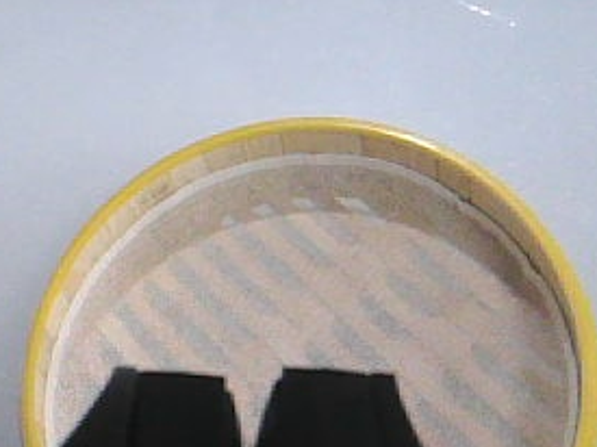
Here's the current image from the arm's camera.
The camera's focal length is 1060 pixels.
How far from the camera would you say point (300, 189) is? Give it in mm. 479 mm.
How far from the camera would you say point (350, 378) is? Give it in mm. 113 mm.
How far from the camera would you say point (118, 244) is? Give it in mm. 463 mm.
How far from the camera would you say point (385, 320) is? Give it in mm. 447 mm.
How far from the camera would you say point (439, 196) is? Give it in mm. 459 mm.
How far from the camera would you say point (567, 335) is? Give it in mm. 411 mm.
